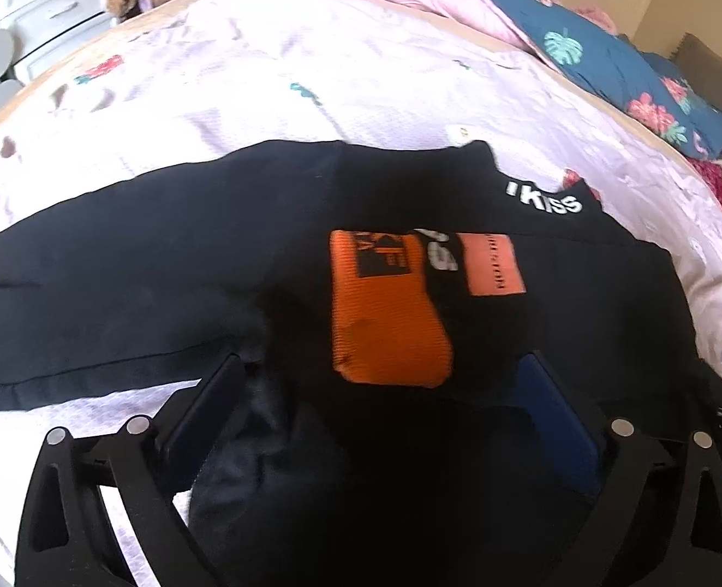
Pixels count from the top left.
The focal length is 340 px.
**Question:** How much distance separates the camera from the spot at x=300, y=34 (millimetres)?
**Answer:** 350 mm

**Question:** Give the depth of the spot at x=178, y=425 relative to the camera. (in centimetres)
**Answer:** 7.2 cm

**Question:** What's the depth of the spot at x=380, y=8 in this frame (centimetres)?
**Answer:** 41.1 cm

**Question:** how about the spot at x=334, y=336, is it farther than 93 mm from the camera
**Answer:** yep

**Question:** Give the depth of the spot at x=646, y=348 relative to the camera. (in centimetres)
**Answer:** 19.1 cm

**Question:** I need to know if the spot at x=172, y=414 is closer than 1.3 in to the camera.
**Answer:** nope

